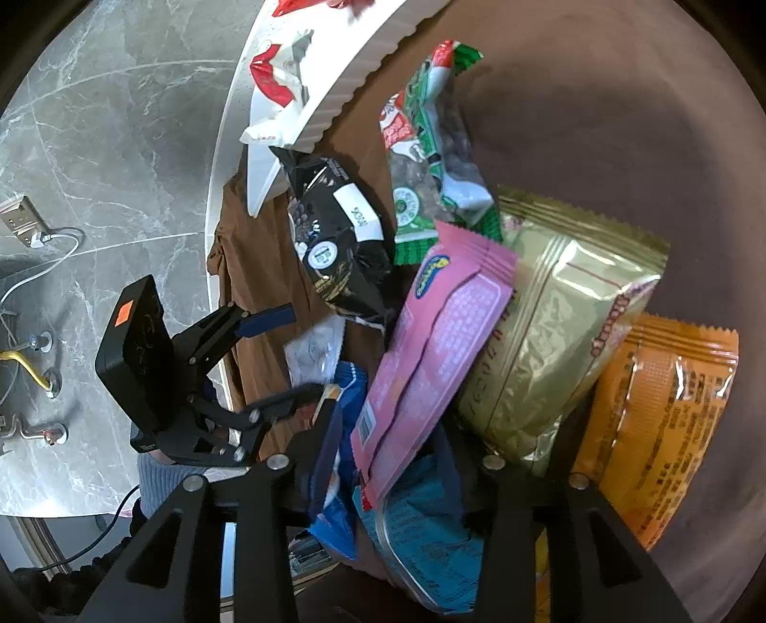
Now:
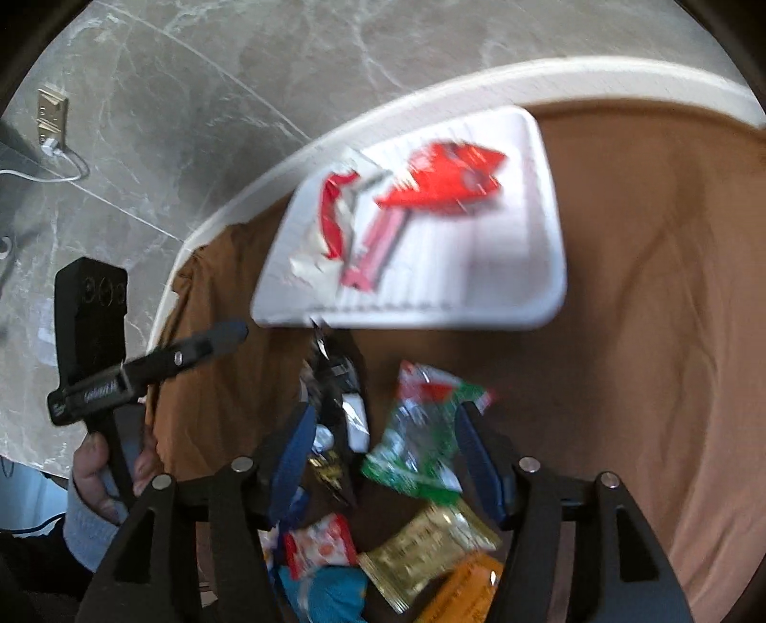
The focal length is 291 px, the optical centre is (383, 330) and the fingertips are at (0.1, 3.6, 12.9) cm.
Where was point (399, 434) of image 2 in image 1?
[408, 187]
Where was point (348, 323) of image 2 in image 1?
[315, 133]
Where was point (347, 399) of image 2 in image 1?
[339, 194]
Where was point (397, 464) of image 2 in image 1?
[419, 224]
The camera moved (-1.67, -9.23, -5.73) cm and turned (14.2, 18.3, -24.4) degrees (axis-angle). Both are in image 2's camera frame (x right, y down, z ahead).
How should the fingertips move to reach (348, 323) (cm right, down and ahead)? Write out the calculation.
In image 1: (315, 133)
Lens distortion: too large to triangulate
Depth ≈ 20.2 cm
Right of the camera = (x - centre x) × depth / focal length = (348 - 383) × 20.2 / 291 = -2.4 cm
Down from the camera = (y - centre y) × depth / focal length = (323 - 330) × 20.2 / 291 = -0.5 cm
From the fingertips = (right, down, depth) - fingertips = (-2.4, -0.5, 20.2) - (0.1, 3.6, 12.9) = (-2.5, -4.1, 7.3) cm
If I closed now, would that point be between the fingertips? no
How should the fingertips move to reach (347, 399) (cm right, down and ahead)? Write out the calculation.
In image 1: (339, 194)
Lens distortion: small
Without the rotation = (339, 194) rotated by (-14.2, -18.3, 24.4) degrees = (294, 242)
Parallax in y = 242 - 399 = -157 px
Pixels from centre = 242 - 330 = -88 px
Depth = (focal length × move down - pixels from centre × move ahead) / parallax = (291 × (-9.23) - (-88) × (-5.73)) / (-157) = (-2685.93 - 504.24) / (-157) = -3190.17 / (-157) = 20.3 cm
Right of the camera = (x - centre x) × depth / focal length = (347 - 383) × 20.3 / 291 = -2.5 cm
Down from the camera = (y - centre y) × depth / focal length = (399 - 330) × 20.3 / 291 = 4.8 cm
From the fingertips = (right, down, depth) - fingertips = (-2.5, 4.8, 20.3) - (0.1, 3.6, 12.9) = (-2.6, 1.2, 7.4) cm
If I closed now, would that point be between the fingertips? no
